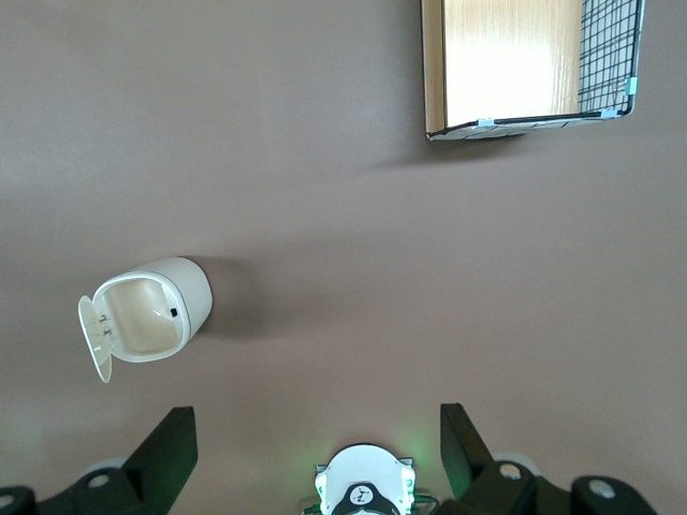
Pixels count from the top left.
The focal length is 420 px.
> What is the direct line distance between the trash can at x=151, y=313 and point x=236, y=245?
17 cm
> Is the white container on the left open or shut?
It is open, with its lid swung out to the side.
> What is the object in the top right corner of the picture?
It is a wire-sided basket or bin with a light wood-coloured panel.
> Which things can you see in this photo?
There is a small white container with a lid, a wire-and-wood basket, two black gripper fingers and a white device with green lights, all against a plain greyish surface.
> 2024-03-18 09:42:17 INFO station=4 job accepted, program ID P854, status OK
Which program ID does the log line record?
P854
